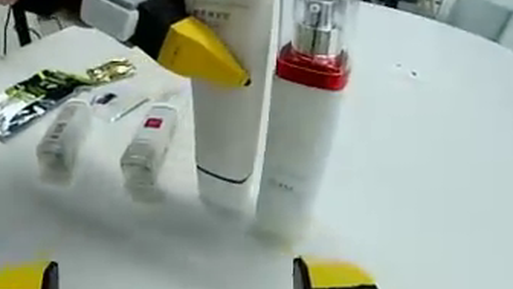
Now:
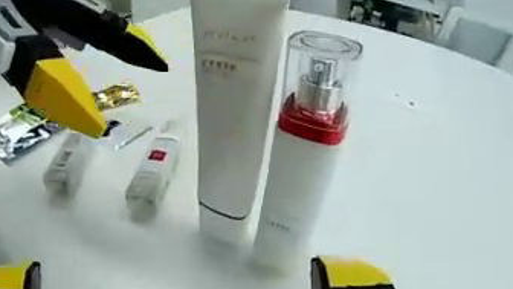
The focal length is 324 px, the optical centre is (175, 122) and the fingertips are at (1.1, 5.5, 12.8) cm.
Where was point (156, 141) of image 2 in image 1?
[152, 110]
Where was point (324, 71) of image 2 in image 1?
[321, 12]
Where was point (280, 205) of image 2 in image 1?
[282, 162]
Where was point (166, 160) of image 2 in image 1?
[162, 127]
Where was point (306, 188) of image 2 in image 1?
[309, 142]
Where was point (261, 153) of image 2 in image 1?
[260, 111]
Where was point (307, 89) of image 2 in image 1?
[305, 34]
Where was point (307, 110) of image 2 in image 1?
[306, 56]
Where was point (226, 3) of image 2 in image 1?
out of view
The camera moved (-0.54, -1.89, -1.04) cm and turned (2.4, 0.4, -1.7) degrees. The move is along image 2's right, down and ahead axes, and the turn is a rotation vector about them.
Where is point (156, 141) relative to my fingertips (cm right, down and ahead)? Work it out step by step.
Same point in image 1: (152, 110)
Lens distortion: small
Without the rotation = (152, 110) rotated by (-2.4, -0.4, 1.7) degrees = (150, 123)
Disparity in y = 123 - 141 = -18 px
Pixels from centre = 123 - 122 = 1 px
Depth = (focal length * move down - pixels from centre * move ahead) / disparity = (324 * (-1.89) - 1 * (-1.04)) / (-18) = (-612.36 - (-1.04)) / (-18) = -611.32 / (-18) = 34.0 cm
Right of the camera = (x - centre x) * depth / focal length = (156 - 175) * 34.0 / 324 = -2.0 cm
Down from the camera = (y - centre y) * depth / focal length = (141 - 122) * 34.0 / 324 = 2.0 cm
From the fingertips = (right, down, depth) - fingertips = (-2.0, 2.0, 34.0) - (1.1, 5.5, 12.8) = (-3.1, -3.5, 21.2) cm
Between the fingers? no
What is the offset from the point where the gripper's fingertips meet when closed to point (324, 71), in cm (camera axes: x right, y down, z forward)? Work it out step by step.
Same point in image 1: (321, 12)
Lens distortion: too large to triangulate
Estimated depth ~ 14.8 cm
Right of the camera ~ 7.5 cm
Down from the camera ~ -2.6 cm
From the fingertips = (right, down, depth) - fingertips = (7.5, -2.6, 14.8) - (1.1, 5.5, 12.8) = (6.4, -8.1, 2.0) cm
Between the fingers? no
